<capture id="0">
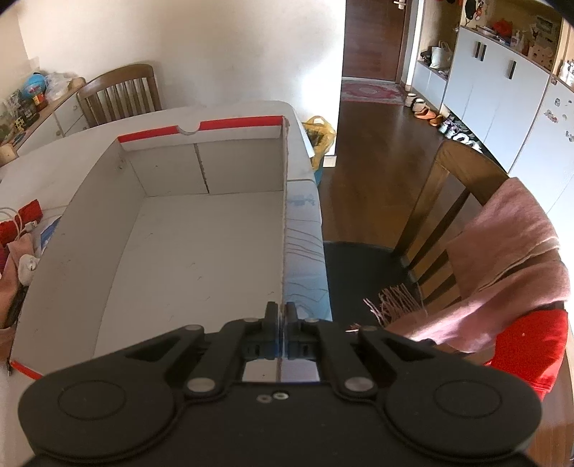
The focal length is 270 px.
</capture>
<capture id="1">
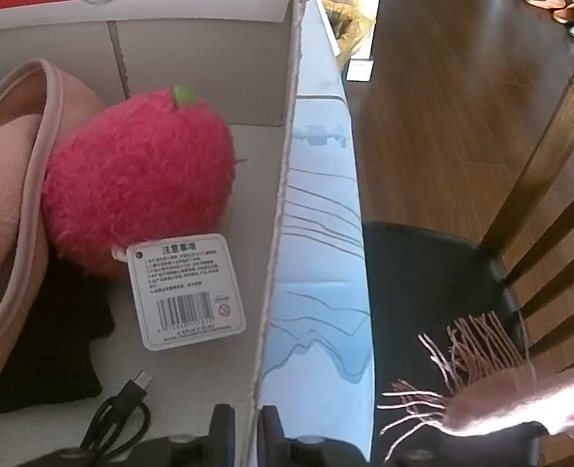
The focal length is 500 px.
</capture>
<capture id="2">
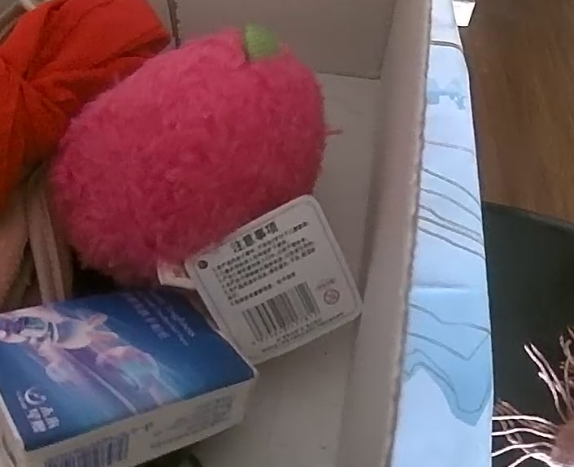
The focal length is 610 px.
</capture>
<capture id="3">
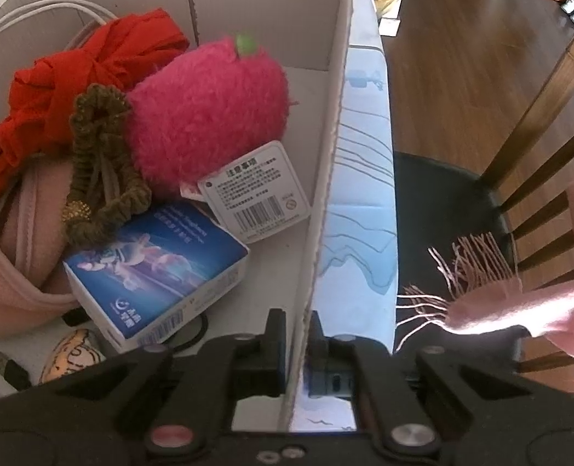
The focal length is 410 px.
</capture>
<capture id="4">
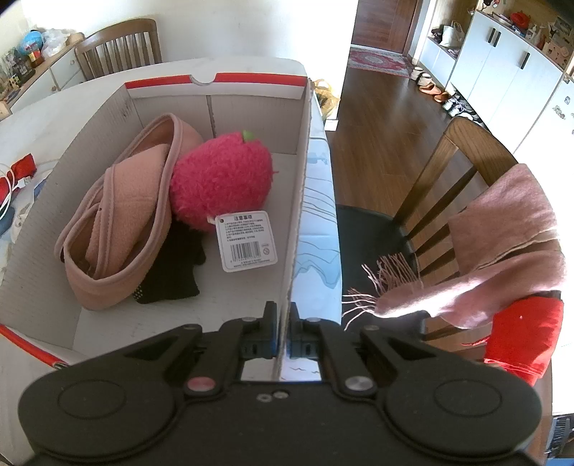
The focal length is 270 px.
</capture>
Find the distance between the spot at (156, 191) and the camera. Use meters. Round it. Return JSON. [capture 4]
{"result_m": 0.19}
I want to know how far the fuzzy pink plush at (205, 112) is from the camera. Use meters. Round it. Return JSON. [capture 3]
{"result_m": 0.17}
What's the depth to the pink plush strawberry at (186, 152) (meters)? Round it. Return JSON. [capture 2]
{"result_m": 0.17}
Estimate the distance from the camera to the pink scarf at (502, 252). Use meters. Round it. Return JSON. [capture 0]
{"result_m": 0.31}
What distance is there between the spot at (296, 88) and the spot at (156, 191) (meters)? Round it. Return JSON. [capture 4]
{"result_m": 0.16}
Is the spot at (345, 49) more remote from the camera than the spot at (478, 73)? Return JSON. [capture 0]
{"result": true}
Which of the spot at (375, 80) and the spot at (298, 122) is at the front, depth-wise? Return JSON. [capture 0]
{"result": "spot at (298, 122)"}
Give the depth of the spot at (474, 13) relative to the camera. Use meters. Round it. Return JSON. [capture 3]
{"result_m": 1.51}
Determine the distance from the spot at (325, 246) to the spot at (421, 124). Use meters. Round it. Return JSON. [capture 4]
{"result_m": 1.88}
